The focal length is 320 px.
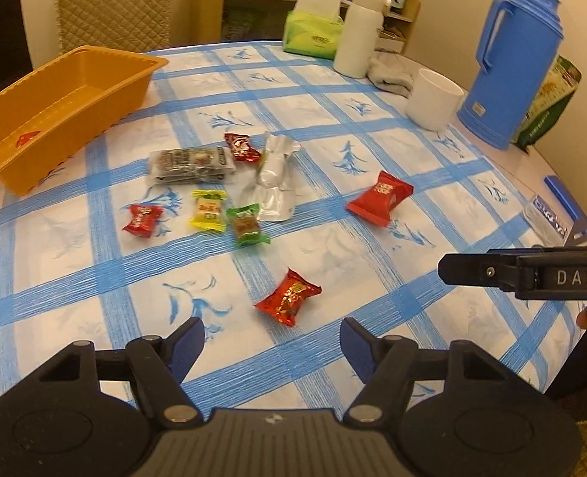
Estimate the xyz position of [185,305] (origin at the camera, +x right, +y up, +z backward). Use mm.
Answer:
(-81, -51, -226)

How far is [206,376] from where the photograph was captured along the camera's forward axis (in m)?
0.197

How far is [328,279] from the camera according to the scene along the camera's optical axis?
0.264 meters

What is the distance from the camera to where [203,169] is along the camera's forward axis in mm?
291

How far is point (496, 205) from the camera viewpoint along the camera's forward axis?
1.281 ft

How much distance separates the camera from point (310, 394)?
203mm

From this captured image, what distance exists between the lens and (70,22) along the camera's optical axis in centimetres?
68.5

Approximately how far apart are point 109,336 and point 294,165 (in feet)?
0.833

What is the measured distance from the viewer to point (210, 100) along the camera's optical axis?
1.338 ft

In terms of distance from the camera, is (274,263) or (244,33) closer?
(274,263)

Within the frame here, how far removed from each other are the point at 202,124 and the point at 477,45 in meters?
1.203

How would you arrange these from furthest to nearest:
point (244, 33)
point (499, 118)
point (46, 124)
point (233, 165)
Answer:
point (244, 33)
point (499, 118)
point (46, 124)
point (233, 165)

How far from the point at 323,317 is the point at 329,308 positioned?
1.0 centimetres

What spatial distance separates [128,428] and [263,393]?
165 mm

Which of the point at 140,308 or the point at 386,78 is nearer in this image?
the point at 140,308

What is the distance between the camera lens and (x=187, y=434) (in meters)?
0.051

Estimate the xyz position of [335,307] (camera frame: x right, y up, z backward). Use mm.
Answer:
(34, -55, -250)

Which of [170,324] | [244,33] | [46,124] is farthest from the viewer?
[244,33]

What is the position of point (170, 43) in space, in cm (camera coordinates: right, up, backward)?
(-53.3, 87.8, -114.2)

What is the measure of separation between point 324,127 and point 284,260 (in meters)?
0.224

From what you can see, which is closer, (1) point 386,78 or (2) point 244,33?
(1) point 386,78

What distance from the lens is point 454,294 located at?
0.280 metres

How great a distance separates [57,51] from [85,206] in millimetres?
1253
